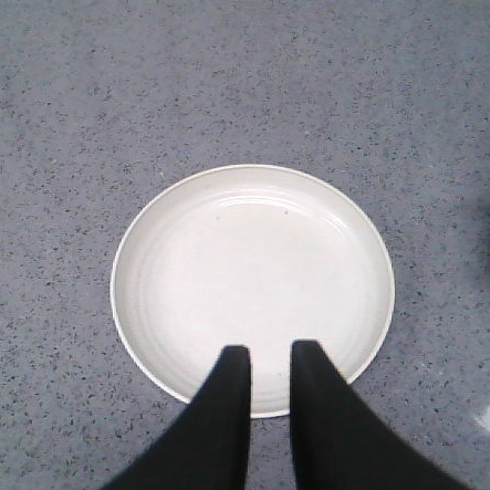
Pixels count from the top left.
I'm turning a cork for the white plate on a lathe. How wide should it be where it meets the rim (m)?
0.19m
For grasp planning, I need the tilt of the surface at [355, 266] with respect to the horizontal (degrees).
24°
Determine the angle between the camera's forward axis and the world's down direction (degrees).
32°
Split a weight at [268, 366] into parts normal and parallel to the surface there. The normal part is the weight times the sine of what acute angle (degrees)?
85°
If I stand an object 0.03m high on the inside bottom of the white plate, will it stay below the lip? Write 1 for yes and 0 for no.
0
